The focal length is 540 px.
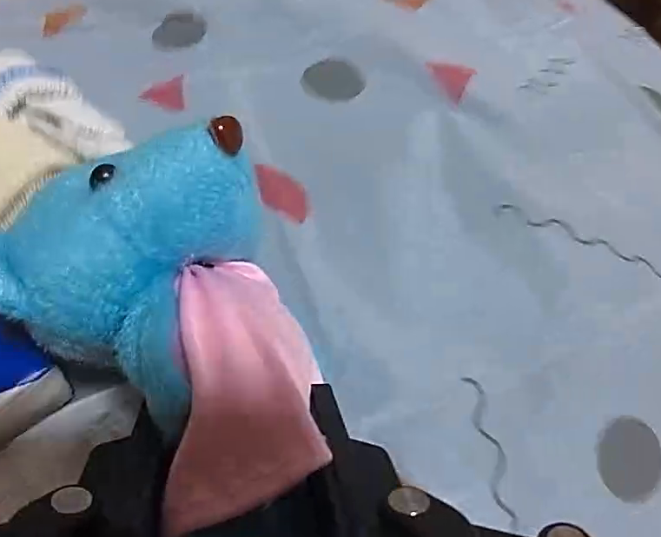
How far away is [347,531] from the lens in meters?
0.076

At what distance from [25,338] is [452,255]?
0.155 metres

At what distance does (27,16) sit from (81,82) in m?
0.094

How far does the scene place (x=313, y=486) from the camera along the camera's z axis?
9.0cm

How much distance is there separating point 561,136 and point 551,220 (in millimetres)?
61

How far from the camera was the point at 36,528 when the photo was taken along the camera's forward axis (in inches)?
2.54

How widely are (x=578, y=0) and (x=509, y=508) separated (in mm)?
375

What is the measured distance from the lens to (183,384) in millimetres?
94

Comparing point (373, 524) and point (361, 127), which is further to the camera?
point (361, 127)

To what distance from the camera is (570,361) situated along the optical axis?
0.183m

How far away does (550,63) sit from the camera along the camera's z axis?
0.290m

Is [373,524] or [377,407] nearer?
[373,524]

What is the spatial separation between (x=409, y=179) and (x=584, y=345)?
0.100 meters

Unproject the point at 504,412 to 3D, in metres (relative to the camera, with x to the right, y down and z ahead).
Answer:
(0.060, 0.048, 0.170)

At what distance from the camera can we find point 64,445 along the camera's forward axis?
0.141 meters

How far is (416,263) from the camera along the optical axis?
20.2 centimetres

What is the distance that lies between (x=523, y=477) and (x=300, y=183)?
14.2 centimetres

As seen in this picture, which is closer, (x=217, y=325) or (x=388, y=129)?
(x=217, y=325)

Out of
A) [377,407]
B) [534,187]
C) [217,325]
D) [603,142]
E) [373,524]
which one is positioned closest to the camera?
[373,524]

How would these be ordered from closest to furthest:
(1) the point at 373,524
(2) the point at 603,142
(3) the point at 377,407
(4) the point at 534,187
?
1. (1) the point at 373,524
2. (3) the point at 377,407
3. (4) the point at 534,187
4. (2) the point at 603,142

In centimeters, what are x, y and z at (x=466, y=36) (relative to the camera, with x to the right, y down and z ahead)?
(8.7, -13.7, 29.4)

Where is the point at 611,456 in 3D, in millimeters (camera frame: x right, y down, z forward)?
(102, 65, 163)

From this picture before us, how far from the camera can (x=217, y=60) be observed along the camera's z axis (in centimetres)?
26.2
